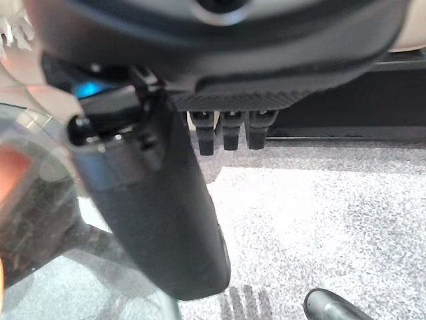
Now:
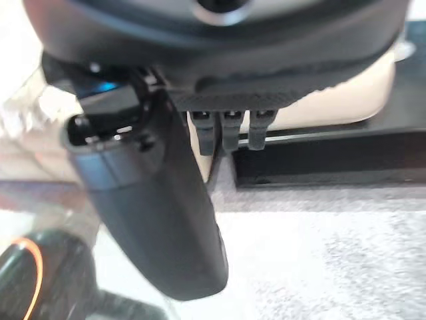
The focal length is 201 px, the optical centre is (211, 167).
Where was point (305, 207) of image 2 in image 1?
[327, 165]
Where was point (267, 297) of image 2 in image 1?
[273, 255]
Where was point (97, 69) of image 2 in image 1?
on the gripper
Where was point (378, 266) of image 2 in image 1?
[409, 233]
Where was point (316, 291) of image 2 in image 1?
[331, 254]
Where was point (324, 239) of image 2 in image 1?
[346, 201]
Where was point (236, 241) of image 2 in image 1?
[243, 197]
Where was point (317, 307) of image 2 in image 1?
[331, 271]
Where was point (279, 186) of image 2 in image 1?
[299, 141]
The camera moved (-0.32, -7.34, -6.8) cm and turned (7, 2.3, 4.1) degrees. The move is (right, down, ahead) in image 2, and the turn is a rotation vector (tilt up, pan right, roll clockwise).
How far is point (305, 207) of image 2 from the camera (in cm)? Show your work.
In image 1: (327, 165)
Lens distortion: small
With the camera's turn undone = (327, 165) rotated by (-7, -2.3, -4.1) degrees = (317, 182)
Disparity in y = 182 − 207 = -25 px
Pixels from centre = 182 − 167 = 15 px
Depth = (focal length × move down − pixels from centre × move ahead) ÷ disparity = (201 × (-7.34) − 15 × (-6.8)) ÷ (-25) = (-1475.34 − (-102)) ÷ (-25) = -1373.34 ÷ (-25) = 54.9 cm
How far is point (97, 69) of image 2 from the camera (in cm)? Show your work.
In image 1: it moves with the camera, so can't triangulate
Depth by eye ≈ 5.3 cm
